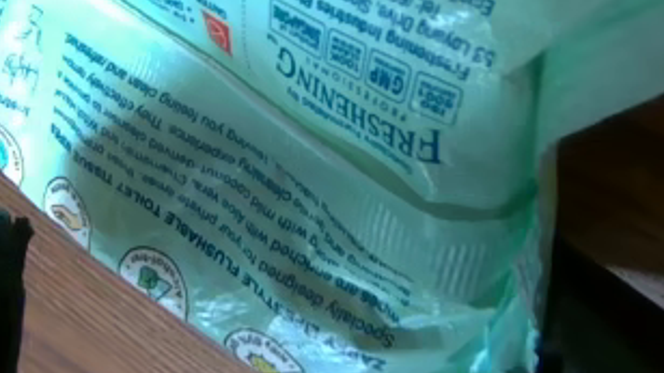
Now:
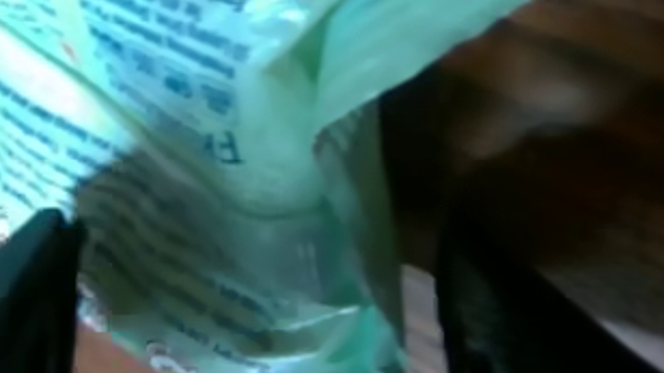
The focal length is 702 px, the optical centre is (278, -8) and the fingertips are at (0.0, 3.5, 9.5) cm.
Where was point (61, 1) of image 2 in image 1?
out of view
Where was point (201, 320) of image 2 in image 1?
[316, 311]
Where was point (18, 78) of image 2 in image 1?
[115, 47]
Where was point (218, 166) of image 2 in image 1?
[409, 163]
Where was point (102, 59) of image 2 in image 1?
[278, 42]
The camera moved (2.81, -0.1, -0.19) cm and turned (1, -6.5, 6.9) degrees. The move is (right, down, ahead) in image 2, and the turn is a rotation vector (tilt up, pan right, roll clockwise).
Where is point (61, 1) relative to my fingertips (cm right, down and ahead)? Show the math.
Match in image 1: out of view, so can't triangulate
Depth ~ 7.8 cm
Right of the camera = (x - centre x) * depth / focal length = (61 - 278) * 7.8 / 702 = -2.4 cm
Down from the camera = (y - centre y) * depth / focal length = (1 - (-8)) * 7.8 / 702 = 0.1 cm
From the fingertips = (right, down, depth) - fingertips = (-2.4, 0.1, 7.8) - (0.0, 3.5, 9.5) = (-2.4, -3.4, -1.7) cm
Between the fingers? no
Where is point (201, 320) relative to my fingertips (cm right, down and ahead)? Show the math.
Match in image 1: (316, 311)
Lens distortion: small
Corrected for the turn = (316, 311) rotated by (-1, 6.5, -6.9) degrees = (437, 319)
Parallax in x = 437 - 201 = 236 px
Pixels from centre = 437 - 278 = 159 px
Depth = (focal length * move right - pixels from centre * move ahead) / parallax = (702 * 2.81 - 159 * (-0.19)) / 236 = (1972.62 - (-30.21)) / 236 = 2002.83 / 236 = 8.5 cm
Right of the camera = (x - centre x) * depth / focal length = (201 - 278) * 8.5 / 702 = -0.9 cm
Down from the camera = (y - centre y) * depth / focal length = (320 - (-8)) * 8.5 / 702 = 4.0 cm
From the fingertips = (right, down, depth) - fingertips = (-0.9, 4.0, 8.5) - (0.0, 3.5, 9.5) = (-0.9, 0.5, -1.0) cm
Between the fingers? yes
